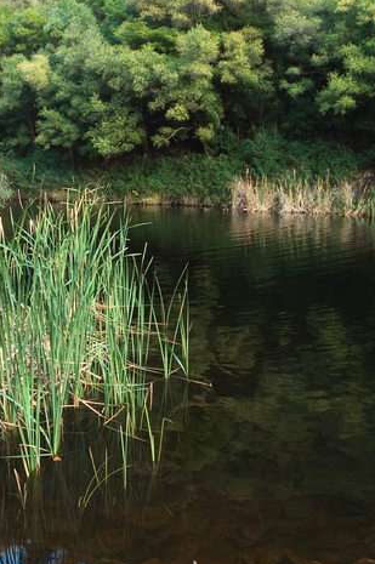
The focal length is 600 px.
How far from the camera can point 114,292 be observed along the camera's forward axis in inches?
158

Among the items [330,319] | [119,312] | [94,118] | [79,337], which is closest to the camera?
[79,337]

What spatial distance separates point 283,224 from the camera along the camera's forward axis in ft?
47.7

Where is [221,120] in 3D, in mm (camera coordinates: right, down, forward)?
(1428, -6826, 25630)

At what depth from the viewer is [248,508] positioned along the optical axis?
2757 mm

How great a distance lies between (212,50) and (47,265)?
65.0 ft

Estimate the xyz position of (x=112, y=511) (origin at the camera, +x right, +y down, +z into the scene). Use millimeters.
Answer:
(-351, 1069, 2770)

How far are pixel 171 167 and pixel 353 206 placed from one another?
1057 cm

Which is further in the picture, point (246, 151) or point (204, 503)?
point (246, 151)

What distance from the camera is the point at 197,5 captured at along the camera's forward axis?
893 inches

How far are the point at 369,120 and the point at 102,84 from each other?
11.3 meters

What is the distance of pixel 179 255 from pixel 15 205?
16245 millimetres

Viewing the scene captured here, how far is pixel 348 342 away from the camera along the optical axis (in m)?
5.37

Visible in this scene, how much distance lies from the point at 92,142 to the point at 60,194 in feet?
9.45

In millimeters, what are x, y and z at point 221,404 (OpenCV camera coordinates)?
(227, 824, 4035)

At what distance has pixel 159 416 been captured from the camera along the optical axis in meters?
3.90

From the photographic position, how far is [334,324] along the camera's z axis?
235 inches

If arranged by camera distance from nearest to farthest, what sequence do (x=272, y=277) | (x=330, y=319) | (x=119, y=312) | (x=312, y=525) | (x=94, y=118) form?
(x=312, y=525) < (x=119, y=312) < (x=330, y=319) < (x=272, y=277) < (x=94, y=118)

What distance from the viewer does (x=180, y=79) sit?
73.2 feet

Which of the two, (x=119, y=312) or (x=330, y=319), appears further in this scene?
(x=330, y=319)

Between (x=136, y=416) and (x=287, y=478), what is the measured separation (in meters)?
1.20

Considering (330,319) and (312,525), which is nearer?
(312,525)

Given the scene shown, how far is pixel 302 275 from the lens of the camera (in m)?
8.42
